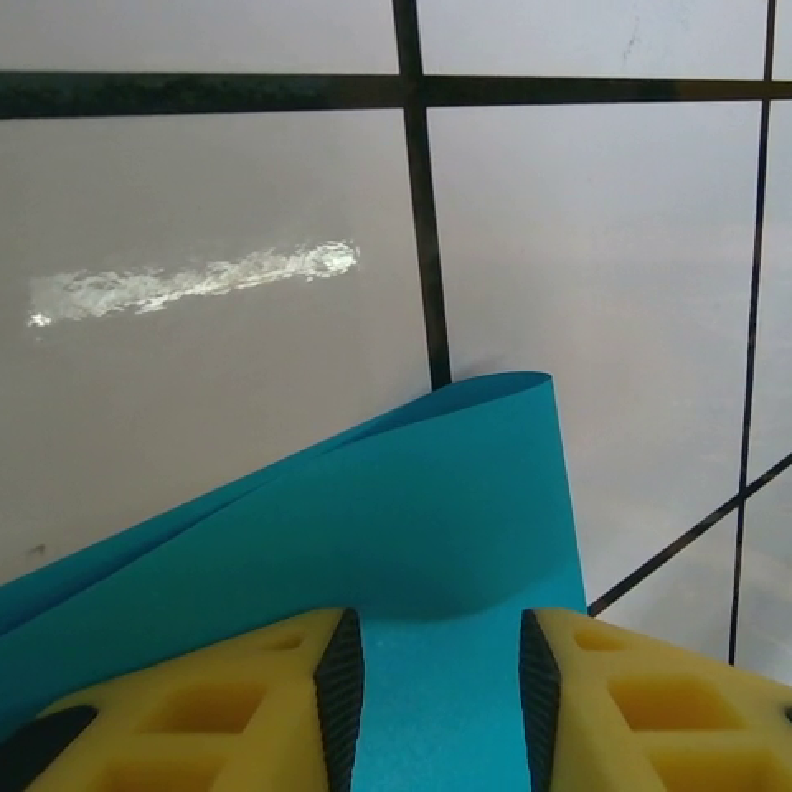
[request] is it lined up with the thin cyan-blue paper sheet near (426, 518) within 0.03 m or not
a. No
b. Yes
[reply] b.
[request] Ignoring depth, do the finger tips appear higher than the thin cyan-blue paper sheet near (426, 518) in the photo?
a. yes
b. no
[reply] b.
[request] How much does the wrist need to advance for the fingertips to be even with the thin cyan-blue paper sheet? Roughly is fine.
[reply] 0.01 m
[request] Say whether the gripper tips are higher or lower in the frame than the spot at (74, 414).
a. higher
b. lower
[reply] b.
